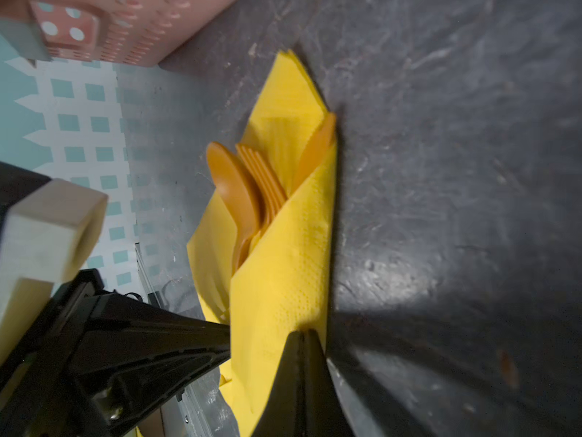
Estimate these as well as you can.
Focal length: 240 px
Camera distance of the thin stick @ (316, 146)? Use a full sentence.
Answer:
Measured from the camera, the thin stick @ (316, 146) is 7.8 cm away.
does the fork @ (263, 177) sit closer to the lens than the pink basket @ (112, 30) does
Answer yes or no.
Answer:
Yes
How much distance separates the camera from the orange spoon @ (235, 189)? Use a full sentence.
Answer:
The camera is separated from the orange spoon @ (235, 189) by 11.4 cm.
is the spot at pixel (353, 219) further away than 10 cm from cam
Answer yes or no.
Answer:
No
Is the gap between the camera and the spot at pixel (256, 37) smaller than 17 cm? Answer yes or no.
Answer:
Yes
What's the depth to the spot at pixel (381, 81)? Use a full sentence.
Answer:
From where the picture was taken, the spot at pixel (381, 81) is about 6.2 cm away.
